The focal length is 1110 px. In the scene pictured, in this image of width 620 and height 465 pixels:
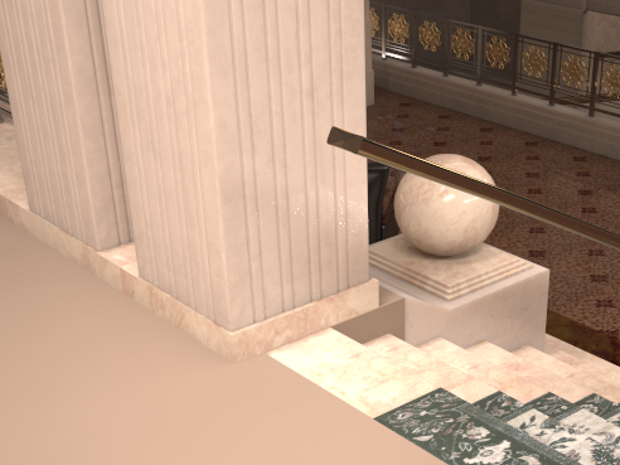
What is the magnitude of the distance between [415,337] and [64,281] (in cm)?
159

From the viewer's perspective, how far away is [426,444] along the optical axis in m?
3.71

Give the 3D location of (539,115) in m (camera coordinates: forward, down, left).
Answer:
(9.83, -1.00, -2.00)

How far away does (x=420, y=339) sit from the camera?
4.93 m

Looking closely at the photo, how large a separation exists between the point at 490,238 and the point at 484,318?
271cm

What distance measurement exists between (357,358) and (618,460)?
1.07 meters

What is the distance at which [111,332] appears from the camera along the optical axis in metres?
4.59

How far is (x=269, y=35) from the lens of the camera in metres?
4.02

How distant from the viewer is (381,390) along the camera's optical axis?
4.06m

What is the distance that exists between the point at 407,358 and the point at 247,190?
1010 mm

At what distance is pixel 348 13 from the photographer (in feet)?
13.8

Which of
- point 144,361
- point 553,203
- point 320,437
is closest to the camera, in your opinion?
point 320,437

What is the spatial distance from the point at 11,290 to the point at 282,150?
1575mm

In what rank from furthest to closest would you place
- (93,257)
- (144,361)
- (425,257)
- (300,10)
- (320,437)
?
1. (425,257)
2. (93,257)
3. (144,361)
4. (300,10)
5. (320,437)

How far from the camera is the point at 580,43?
14.5m

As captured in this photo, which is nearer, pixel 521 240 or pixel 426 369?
pixel 426 369

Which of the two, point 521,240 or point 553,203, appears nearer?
point 521,240

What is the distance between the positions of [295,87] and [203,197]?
1.70 feet

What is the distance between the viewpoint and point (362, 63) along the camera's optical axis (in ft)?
14.1

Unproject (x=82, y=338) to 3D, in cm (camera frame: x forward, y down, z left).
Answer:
(455, 43, 92)

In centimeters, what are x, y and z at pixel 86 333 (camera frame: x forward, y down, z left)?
(459, 42, 92)

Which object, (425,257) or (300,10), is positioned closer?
(300,10)

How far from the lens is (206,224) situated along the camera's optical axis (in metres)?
4.21
